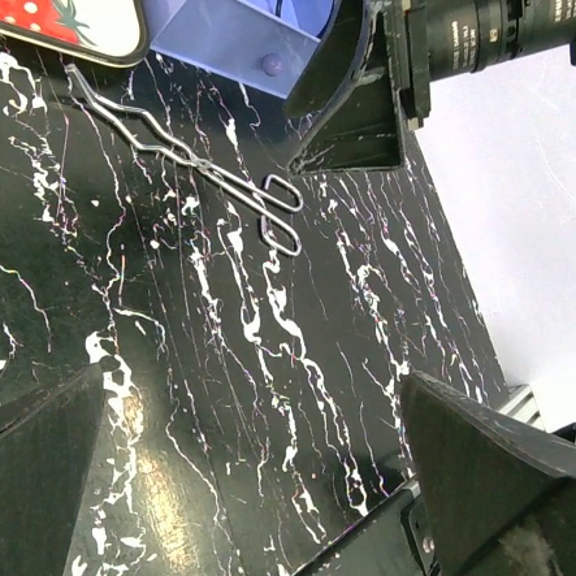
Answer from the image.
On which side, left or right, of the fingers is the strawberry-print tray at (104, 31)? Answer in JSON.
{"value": "left"}
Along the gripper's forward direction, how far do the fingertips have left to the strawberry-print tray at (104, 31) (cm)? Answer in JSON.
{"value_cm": 32.5}
